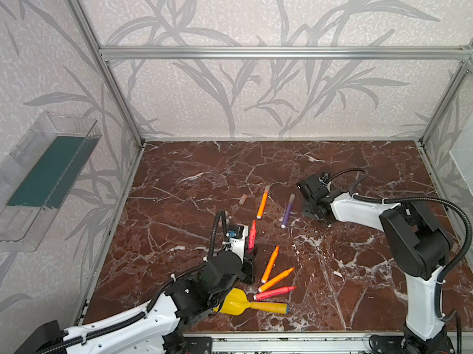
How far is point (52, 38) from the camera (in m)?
0.792
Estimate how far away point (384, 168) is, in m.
1.159
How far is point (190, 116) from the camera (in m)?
1.197
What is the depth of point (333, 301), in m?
0.839
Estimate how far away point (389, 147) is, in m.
1.225
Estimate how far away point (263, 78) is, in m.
1.070
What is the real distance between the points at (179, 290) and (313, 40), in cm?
81.0
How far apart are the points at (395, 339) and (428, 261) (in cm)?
36.6
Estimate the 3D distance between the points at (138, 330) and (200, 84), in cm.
80.9
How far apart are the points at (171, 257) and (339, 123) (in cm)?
80.4
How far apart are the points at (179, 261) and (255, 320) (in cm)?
28.7
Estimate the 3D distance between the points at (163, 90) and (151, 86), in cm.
4.5
